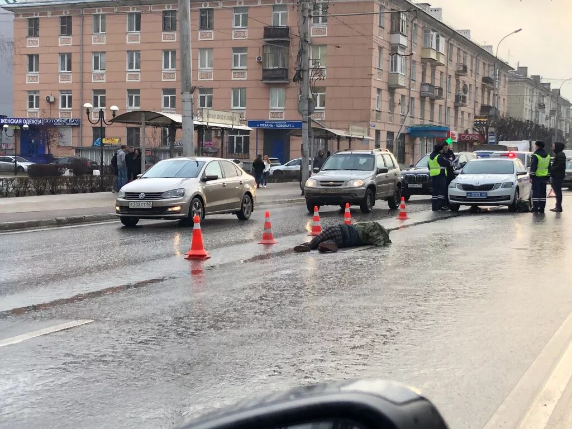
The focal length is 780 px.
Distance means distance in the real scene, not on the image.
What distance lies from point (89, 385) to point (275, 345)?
5.19 feet

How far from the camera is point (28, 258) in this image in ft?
38.7

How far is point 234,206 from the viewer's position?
61.9 ft

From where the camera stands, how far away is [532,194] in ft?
67.8

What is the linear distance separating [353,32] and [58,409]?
2056 inches

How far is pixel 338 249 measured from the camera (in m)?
12.7

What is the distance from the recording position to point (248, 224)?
59.9 feet

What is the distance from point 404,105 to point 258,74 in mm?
12009

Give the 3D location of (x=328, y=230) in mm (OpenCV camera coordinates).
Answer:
(688, 269, 12766)

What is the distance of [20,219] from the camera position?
1741 cm

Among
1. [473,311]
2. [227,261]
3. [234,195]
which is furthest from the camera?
[234,195]

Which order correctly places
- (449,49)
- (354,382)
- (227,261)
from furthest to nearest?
(449,49)
(227,261)
(354,382)

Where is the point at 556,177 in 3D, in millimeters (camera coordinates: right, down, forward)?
(7115, -977, 20578)

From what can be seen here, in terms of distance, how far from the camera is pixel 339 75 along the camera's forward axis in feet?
181

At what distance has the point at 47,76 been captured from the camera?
6178cm

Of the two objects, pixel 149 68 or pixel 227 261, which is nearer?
pixel 227 261

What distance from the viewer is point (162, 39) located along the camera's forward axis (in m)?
58.5

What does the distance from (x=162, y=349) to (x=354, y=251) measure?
684 centimetres

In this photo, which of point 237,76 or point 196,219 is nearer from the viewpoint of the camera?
point 196,219

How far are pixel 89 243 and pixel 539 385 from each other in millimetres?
10411

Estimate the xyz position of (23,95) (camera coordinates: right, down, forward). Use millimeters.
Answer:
(-21097, -9594, 62969)

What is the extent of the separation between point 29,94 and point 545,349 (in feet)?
204

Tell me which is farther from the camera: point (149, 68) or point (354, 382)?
point (149, 68)
